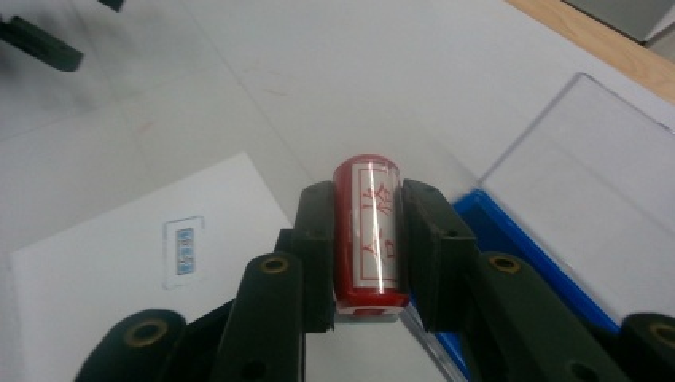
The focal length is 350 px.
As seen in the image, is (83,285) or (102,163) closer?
(83,285)

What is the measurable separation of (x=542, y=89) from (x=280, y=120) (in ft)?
0.740

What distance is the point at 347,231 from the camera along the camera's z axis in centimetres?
9.2

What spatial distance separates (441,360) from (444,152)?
0.469ft

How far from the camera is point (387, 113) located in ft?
0.906

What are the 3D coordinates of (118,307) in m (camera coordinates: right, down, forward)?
(-0.119, 0.064, 0.188)

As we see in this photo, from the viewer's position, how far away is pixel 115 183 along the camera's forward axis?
0.764 ft

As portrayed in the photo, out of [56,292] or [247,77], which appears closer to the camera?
[56,292]

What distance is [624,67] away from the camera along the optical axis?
0.347 metres

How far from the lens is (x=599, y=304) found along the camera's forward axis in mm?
199

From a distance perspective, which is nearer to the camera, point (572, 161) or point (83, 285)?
point (83, 285)

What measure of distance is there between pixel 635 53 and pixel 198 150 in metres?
0.443

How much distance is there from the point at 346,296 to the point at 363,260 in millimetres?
10

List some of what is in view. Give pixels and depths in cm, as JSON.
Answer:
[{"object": "red cylindrical stamp", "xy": [366, 231], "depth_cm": 9.1}]

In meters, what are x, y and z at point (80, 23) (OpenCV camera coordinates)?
(-0.243, -0.159, 0.325)

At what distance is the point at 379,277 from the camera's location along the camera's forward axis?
0.086 metres

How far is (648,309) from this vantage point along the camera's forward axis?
0.650 ft

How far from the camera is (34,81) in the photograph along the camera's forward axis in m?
0.281
